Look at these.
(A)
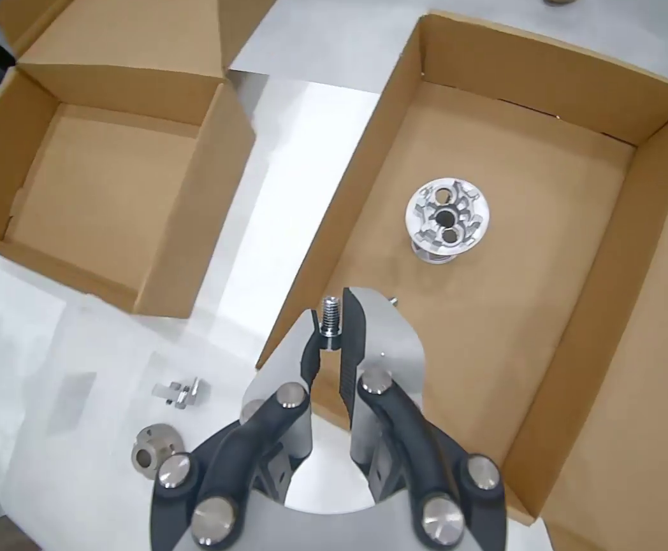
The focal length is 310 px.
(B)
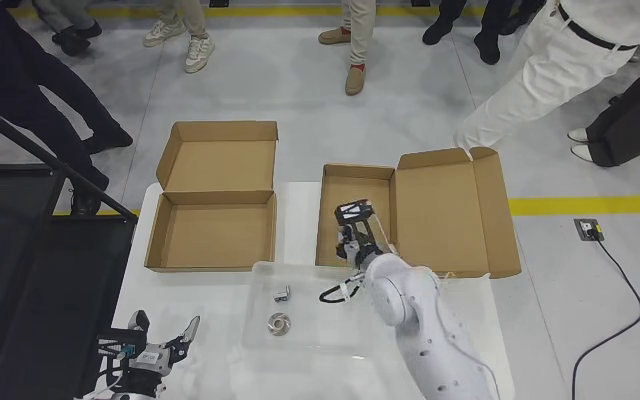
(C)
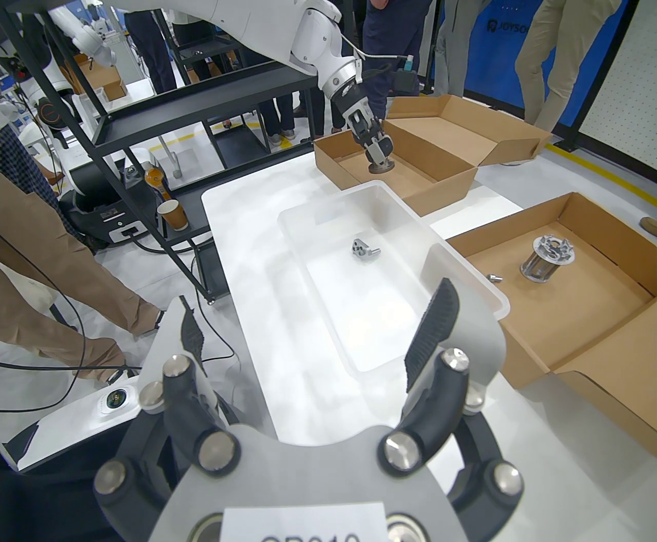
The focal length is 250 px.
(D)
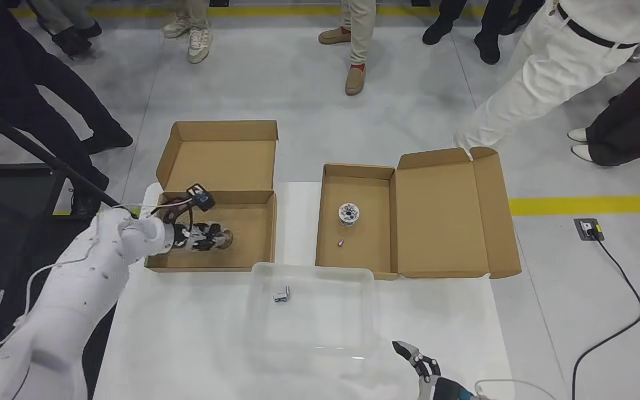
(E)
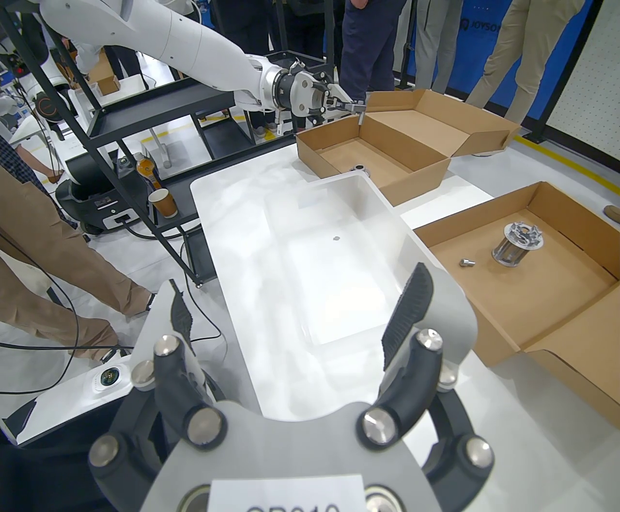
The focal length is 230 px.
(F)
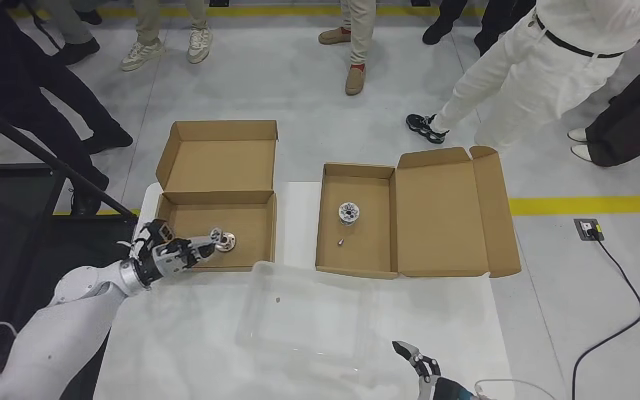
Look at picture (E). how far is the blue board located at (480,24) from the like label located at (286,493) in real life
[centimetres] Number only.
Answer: 257.5
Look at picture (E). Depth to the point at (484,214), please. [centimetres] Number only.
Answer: 42.3
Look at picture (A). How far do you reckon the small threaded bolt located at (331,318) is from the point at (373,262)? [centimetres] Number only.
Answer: 18.6
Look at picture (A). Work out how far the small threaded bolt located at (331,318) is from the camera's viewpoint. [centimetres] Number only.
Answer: 12.1
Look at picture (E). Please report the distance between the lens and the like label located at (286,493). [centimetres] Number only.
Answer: 4.5
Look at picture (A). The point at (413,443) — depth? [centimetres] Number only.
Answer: 6.9
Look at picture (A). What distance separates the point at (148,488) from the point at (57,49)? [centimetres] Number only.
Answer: 51.3
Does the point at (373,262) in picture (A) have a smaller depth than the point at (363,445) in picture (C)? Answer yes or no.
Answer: no
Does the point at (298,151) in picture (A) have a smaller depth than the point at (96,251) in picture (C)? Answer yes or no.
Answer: yes
